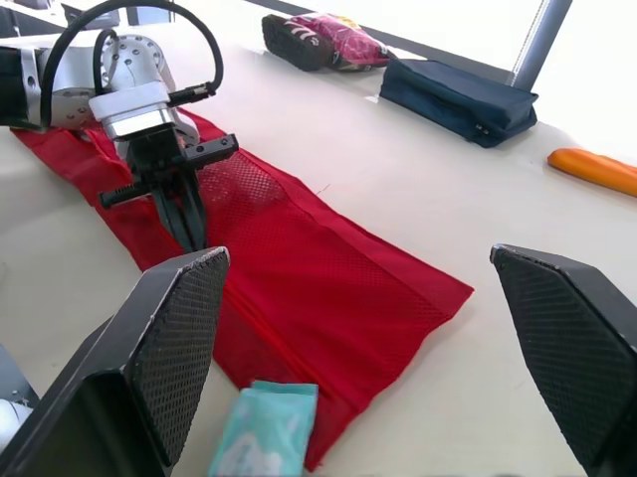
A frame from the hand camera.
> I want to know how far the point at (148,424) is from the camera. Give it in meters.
Approximately 0.061 m.
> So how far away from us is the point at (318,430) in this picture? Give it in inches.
Its depth is about 8.9 in.
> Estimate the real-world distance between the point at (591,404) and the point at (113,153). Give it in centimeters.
That's roughly 44.4 cm.
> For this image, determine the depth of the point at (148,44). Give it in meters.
Roughly 0.318 m from the viewpoint.
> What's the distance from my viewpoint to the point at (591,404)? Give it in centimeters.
6.6 cm.
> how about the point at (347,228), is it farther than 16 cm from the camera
yes
